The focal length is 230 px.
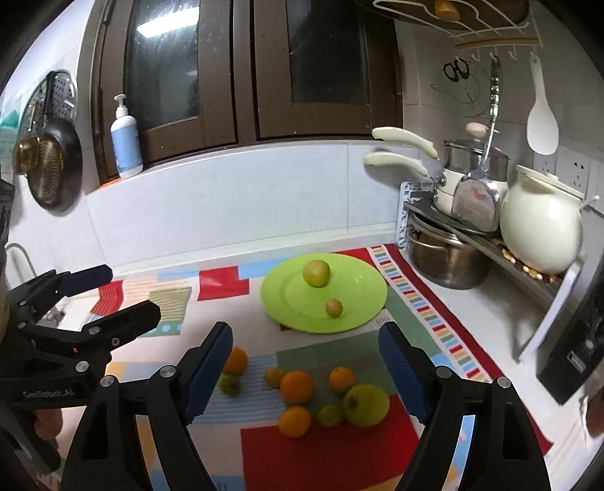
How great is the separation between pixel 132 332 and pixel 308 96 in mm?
517

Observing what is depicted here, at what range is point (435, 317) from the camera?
33.4 cm

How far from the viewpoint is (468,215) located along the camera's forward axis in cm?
31.2

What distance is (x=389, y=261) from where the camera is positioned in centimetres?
48.0

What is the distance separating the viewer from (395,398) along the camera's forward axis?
22.7 cm

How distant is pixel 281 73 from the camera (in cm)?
37.3

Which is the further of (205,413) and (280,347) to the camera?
(280,347)

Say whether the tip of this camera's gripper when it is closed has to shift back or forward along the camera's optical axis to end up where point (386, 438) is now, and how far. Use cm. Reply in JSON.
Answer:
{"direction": "forward", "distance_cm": 5.4}

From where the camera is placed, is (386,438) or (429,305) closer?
(386,438)

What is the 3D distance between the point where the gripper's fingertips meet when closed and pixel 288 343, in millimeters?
209

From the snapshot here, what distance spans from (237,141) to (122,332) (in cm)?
45.5

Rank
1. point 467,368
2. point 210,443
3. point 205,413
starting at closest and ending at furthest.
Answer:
point 210,443
point 205,413
point 467,368

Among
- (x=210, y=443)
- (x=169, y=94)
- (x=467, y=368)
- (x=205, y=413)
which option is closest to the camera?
(x=210, y=443)

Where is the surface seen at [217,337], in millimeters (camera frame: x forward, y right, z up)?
(99, -41, -36)

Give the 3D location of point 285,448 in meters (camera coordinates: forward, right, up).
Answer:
(0.185, -0.021, -0.198)

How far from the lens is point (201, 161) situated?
0.38 m

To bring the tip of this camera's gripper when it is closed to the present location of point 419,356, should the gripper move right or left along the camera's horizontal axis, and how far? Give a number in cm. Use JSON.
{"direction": "right", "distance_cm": 4.6}

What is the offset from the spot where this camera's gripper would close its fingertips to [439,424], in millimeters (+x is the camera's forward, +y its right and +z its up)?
(-82, 39, -12)

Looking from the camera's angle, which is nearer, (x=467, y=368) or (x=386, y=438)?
(x=386, y=438)

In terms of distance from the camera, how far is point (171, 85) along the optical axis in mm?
334

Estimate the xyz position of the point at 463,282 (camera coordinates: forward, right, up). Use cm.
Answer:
(37.3, 30.4, -4.4)

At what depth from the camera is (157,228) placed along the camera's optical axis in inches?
16.30

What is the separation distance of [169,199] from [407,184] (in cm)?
49.4

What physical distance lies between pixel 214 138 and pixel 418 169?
0.42 meters

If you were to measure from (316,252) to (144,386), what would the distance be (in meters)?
0.45

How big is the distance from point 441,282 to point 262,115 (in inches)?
19.52

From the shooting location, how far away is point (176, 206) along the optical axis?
15.89 inches
